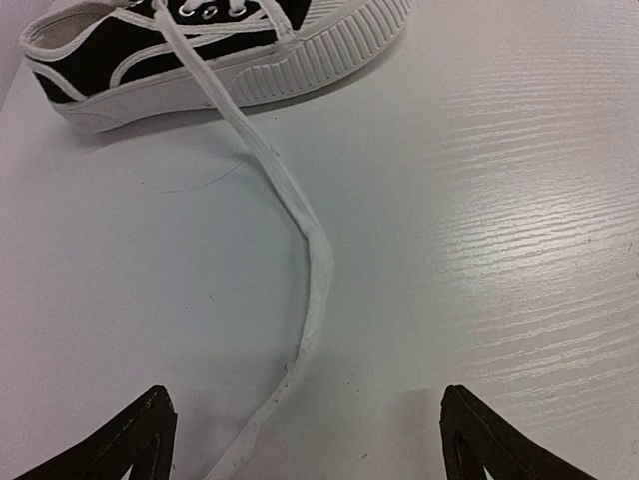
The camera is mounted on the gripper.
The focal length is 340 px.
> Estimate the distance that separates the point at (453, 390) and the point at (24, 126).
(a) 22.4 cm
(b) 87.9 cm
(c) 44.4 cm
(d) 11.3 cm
(c)
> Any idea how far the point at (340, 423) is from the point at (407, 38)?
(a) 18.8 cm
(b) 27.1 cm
(a)
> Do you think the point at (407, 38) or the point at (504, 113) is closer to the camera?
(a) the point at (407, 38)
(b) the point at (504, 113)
(b)
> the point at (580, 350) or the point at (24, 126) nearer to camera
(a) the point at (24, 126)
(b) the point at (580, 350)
(b)
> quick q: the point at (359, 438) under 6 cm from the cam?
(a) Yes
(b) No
(b)
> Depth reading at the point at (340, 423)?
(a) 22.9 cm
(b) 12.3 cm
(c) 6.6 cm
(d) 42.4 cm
(b)
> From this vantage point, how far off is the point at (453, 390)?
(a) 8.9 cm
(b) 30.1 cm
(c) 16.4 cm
(a)
